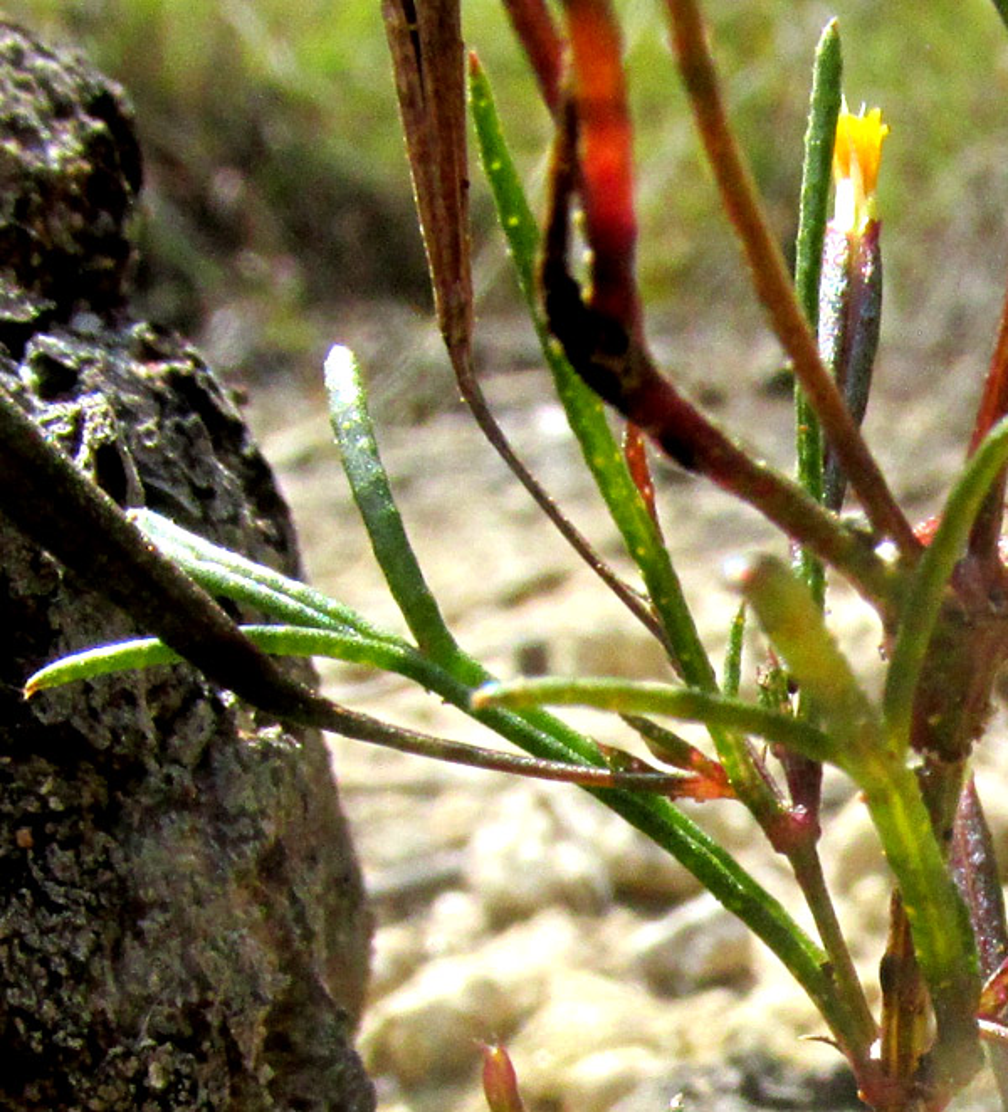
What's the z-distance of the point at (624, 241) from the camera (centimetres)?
Maybe 7.4 centimetres.
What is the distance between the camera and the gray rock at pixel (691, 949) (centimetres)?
The camera is 15.2 centimetres from the gray rock at pixel (691, 949).
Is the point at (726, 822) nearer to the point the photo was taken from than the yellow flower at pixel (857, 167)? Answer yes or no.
No
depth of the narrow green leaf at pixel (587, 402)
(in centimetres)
The depth is 9.2 centimetres.
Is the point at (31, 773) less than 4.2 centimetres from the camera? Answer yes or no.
No
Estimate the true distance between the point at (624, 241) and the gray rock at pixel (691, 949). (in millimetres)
Straight line: 88 millimetres.
